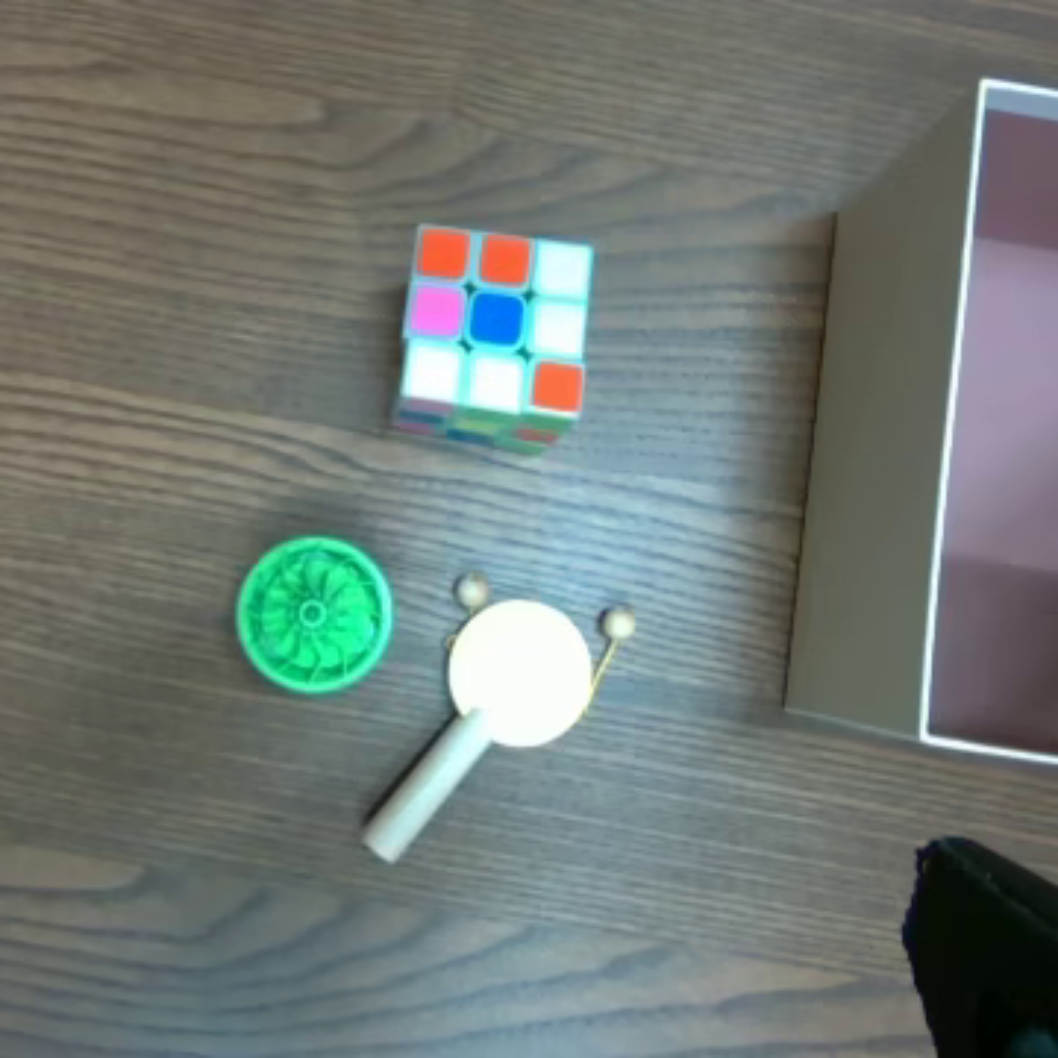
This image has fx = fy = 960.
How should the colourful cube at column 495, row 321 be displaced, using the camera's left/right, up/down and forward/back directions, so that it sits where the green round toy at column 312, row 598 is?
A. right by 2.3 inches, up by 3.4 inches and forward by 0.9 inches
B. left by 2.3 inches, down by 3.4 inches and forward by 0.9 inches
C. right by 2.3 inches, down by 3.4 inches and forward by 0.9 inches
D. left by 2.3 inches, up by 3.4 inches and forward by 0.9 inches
B. left by 2.3 inches, down by 3.4 inches and forward by 0.9 inches
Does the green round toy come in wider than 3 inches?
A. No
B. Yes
A. No
